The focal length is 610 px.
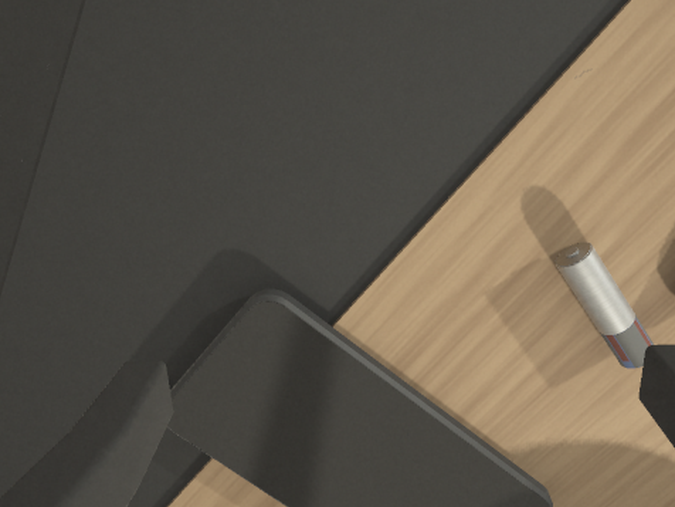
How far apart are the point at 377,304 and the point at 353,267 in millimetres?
17

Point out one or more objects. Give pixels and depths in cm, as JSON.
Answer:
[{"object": "battery", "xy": [604, 303], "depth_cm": 21.2}, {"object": "phone", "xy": [352, 445], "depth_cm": 24.7}]

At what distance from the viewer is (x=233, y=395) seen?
242mm

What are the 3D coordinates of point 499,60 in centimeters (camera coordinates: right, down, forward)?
(5.5, -6.5, 20.1)

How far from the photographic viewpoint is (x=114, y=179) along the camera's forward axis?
0.733 ft

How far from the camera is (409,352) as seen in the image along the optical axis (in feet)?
0.79

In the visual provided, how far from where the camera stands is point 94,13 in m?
0.20

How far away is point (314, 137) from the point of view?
0.21 meters

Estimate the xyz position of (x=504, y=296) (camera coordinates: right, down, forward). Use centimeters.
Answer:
(6.3, 1.6, 22.9)

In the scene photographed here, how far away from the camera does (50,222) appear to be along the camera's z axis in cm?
23.1

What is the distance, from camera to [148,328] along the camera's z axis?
0.804ft

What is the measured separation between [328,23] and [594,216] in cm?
11.6

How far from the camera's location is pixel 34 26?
3.014 ft
